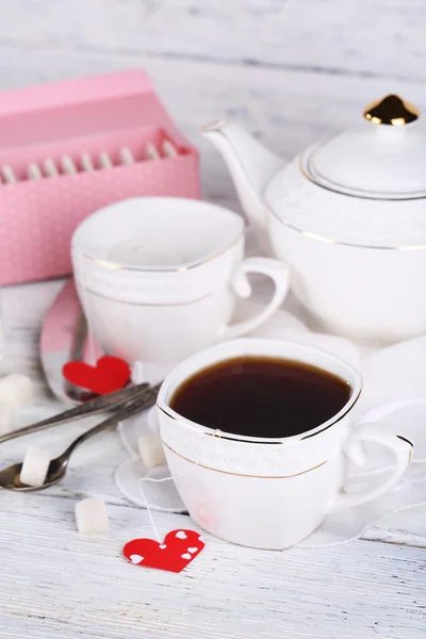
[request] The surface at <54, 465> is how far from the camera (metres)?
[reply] The surface at <54, 465> sits about 0.67 m away.
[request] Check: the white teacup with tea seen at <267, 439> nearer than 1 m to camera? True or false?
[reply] True.
